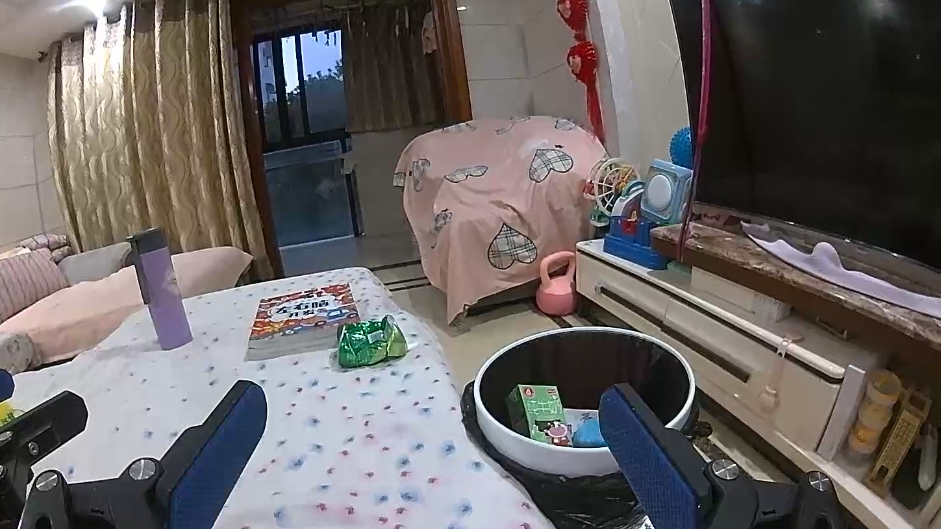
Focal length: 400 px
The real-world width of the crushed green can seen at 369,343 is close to 7.9 centimetres.
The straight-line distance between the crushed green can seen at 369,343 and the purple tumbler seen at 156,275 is 36.8 centimetres.
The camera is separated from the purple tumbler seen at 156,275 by 52.0 centimetres.
